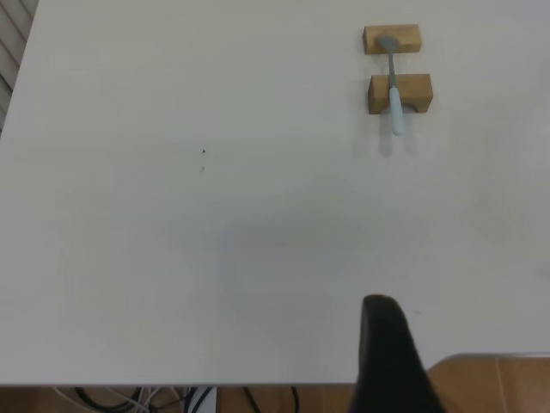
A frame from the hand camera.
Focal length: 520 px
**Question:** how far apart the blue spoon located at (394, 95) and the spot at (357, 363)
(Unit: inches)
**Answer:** 10.3 inches

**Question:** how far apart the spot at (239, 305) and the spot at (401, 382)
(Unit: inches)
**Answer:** 15.4 inches

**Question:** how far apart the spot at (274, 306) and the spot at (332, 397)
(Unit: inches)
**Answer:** 38.5 inches

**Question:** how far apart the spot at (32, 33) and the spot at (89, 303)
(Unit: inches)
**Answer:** 13.8 inches

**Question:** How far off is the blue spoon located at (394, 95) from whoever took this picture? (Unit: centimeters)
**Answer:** 52.7 centimeters

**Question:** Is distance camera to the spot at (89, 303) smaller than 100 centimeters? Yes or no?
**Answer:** yes

